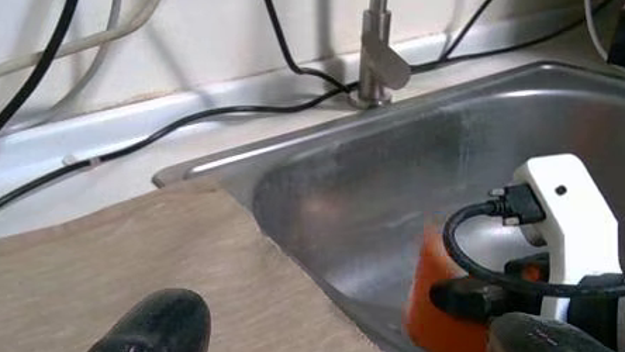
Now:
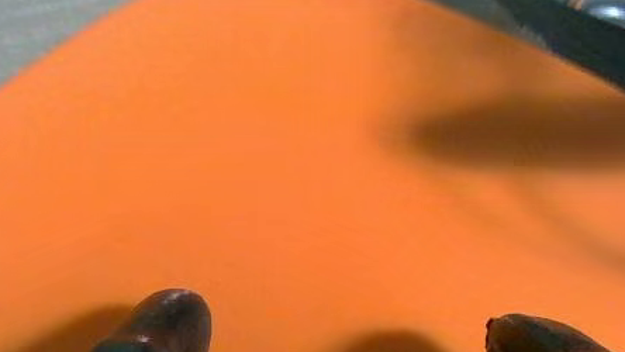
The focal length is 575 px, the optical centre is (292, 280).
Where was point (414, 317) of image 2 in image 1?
out of view
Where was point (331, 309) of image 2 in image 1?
out of view
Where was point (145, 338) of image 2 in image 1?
on the gripper
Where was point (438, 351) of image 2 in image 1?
out of view
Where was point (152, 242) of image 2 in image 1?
out of view
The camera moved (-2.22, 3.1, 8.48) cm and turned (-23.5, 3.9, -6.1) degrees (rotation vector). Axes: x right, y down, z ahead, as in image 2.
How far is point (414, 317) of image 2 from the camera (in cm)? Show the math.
Same point in image 1: out of view, so can't triangulate
Depth ≈ 11.4 cm
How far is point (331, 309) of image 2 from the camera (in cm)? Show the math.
Same point in image 1: out of view, so can't triangulate
Depth ≈ 11.4 cm
